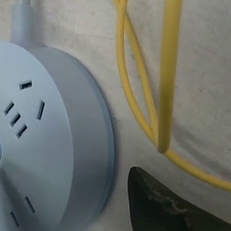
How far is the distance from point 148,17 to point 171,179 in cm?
6.5

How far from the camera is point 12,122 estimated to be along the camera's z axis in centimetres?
14.5

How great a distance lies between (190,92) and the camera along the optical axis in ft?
0.444

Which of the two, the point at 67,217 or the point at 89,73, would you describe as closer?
the point at 67,217

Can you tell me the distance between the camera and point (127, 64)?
148 mm

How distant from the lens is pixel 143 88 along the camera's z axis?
5.63 inches

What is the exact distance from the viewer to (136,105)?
0.454 ft

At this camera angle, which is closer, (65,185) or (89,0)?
(65,185)

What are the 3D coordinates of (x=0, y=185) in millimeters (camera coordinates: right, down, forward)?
(-51, 31, 149)

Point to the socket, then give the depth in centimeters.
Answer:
(47, 158), 13.5 centimeters

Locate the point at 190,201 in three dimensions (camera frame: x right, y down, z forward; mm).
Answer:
(29, 34, 138)

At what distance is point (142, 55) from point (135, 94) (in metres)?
0.016

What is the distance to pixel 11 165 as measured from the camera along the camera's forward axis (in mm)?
145

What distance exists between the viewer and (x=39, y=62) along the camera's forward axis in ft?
0.450

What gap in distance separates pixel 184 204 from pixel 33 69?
78 mm

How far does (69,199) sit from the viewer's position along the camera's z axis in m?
0.130
